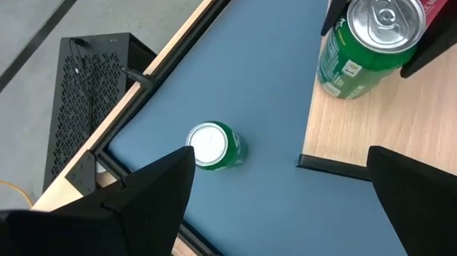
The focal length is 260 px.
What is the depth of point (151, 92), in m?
0.493
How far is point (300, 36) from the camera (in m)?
0.484
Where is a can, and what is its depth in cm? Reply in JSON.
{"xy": [219, 145], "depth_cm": 34.8}
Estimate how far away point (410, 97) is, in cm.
32.1
